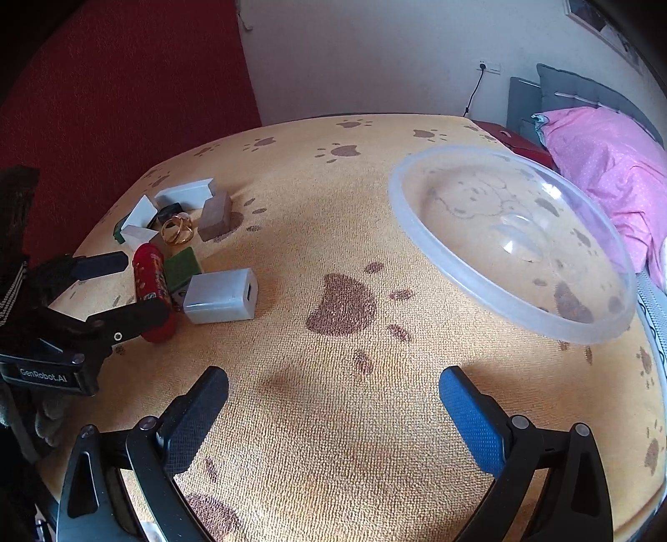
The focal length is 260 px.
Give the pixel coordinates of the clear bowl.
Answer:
[442,249]

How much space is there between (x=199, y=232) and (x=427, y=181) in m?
0.223

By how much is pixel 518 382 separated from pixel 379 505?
9.3 cm

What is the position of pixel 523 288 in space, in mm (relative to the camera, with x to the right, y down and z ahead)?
(128, -4, 140)

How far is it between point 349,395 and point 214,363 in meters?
0.080

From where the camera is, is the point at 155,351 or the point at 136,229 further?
the point at 136,229

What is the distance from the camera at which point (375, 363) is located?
12.6 cm

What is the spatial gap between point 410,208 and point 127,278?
0.873 feet

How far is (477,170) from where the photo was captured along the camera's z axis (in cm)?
23.7

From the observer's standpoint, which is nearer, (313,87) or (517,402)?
(517,402)

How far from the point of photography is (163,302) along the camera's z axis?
0.129 metres

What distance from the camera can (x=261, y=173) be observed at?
281mm

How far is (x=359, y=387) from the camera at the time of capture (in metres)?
0.120

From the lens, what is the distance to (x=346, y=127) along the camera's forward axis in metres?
0.363

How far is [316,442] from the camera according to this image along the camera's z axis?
0.345ft

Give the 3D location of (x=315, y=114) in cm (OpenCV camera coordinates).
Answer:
(-11.9, -108.0, 126.4)

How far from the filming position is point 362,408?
0.370 feet

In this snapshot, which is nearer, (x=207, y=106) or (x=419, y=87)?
(x=207, y=106)
